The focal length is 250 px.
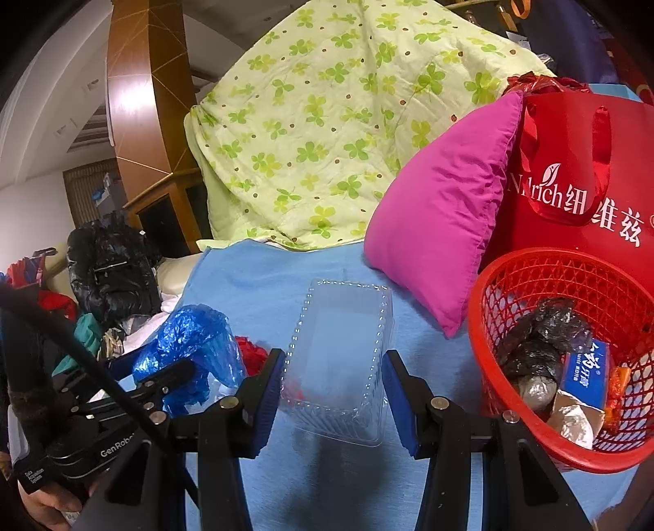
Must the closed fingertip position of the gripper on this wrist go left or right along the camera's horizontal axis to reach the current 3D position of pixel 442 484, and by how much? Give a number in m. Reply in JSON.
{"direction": "right", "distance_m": 0.025}

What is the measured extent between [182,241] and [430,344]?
1.115 metres

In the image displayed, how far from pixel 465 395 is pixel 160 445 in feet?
0.935

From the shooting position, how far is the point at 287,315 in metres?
0.479

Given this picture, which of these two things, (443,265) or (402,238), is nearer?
(443,265)

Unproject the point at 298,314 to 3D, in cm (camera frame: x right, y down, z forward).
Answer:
(-6.2, 5.0, 47.2)

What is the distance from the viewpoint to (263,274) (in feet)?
2.218

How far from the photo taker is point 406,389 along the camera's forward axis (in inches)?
3.29

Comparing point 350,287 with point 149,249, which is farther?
point 149,249

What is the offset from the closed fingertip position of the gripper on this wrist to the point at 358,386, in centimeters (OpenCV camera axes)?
(1.0, 0.4, -3.1)

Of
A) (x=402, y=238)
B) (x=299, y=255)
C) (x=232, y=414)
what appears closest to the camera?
(x=232, y=414)

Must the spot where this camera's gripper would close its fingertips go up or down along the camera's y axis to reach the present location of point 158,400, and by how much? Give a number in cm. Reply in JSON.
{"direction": "down", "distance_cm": 3.5}

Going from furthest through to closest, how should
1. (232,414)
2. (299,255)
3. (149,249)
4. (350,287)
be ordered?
(149,249), (299,255), (350,287), (232,414)

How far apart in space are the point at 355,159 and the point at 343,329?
948 millimetres

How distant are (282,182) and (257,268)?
449 millimetres

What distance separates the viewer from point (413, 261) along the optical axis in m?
0.359

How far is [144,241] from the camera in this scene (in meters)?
0.875

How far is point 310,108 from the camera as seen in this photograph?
84.2cm

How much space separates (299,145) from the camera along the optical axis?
0.909m

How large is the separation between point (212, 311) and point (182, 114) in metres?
1.291

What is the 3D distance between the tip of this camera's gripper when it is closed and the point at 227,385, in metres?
0.123

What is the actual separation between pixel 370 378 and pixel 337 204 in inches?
34.19

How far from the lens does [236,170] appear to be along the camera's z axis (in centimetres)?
92.6

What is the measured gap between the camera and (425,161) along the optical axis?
1.250ft

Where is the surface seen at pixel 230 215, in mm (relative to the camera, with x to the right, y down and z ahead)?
(-466, -340, 1070)

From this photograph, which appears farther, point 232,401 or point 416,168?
point 416,168

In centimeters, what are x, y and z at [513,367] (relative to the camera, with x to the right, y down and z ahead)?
(14.1, 6.2, 15.1)
